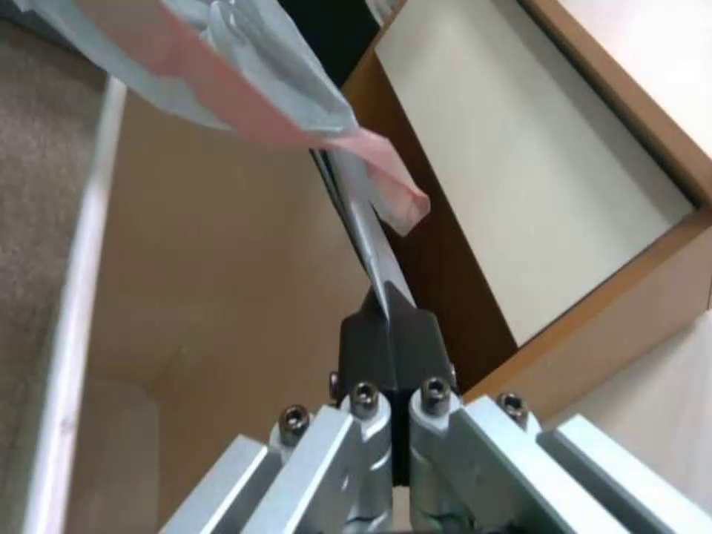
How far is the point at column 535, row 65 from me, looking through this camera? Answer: The point at column 535, row 65 sits about 34.4 cm away.
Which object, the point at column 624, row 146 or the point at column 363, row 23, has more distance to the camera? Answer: I think the point at column 363, row 23.
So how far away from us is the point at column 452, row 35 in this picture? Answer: Roughly 42.0 cm.
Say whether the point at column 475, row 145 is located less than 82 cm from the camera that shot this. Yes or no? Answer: Yes
